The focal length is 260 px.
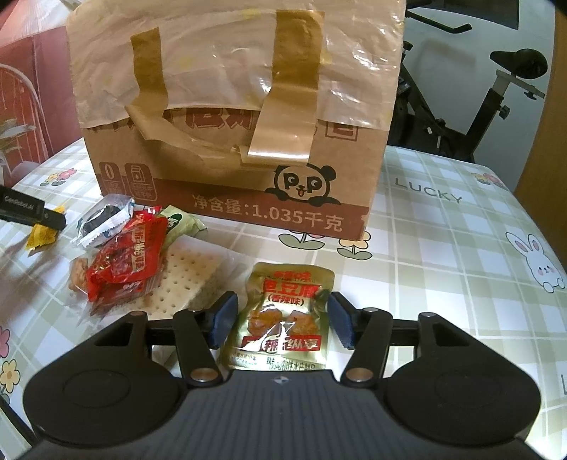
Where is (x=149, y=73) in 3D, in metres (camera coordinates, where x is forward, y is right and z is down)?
(0.148, -0.095, -0.116)

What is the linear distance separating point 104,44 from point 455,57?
136.7 cm

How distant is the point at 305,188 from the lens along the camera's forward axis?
0.186m

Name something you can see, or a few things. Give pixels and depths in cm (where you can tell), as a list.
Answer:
- red packet (124,260): 15.8 cm
- gold snack pouch (284,327): 12.3 cm
- exercise bike (496,92)
- taped cardboard box (234,117): 16.2 cm
- cracker pack (188,280): 15.4 cm
- yellow packet (41,237)

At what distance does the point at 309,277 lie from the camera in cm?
14.7

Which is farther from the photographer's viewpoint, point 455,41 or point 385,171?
point 455,41

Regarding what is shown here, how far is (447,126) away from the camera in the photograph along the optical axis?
3.413 feet

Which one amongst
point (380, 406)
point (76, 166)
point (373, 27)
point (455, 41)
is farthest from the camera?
point (455, 41)

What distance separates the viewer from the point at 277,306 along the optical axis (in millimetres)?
132

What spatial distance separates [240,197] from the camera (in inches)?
8.12

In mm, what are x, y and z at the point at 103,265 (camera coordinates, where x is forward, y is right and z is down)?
(156, -126, 22)

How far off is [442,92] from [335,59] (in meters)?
1.299

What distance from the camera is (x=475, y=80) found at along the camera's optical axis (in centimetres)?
79.8

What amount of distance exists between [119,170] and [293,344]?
22.4 centimetres

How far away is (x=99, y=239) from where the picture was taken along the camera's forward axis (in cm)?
17.5

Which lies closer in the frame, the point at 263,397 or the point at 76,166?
the point at 263,397

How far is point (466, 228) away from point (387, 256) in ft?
0.364

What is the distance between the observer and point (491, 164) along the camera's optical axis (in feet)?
2.987
